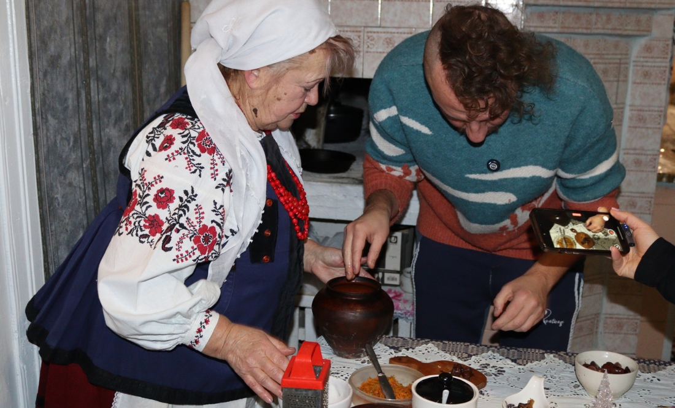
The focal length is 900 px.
point x=491, y=226 depth (from camera): 209 cm
the white ceramic bowl at pixel x=388, y=372 depth (from camera): 171 cm
the sugar bowl with lid at pixel x=444, y=392 depth (from camera): 152 cm
the clay pot depth (from camera): 173 cm
point x=234, y=340 depth (from camera): 152 cm
point x=0, y=241 depth (from camera): 167 cm
distance from camera to point x=3, y=207: 167 cm
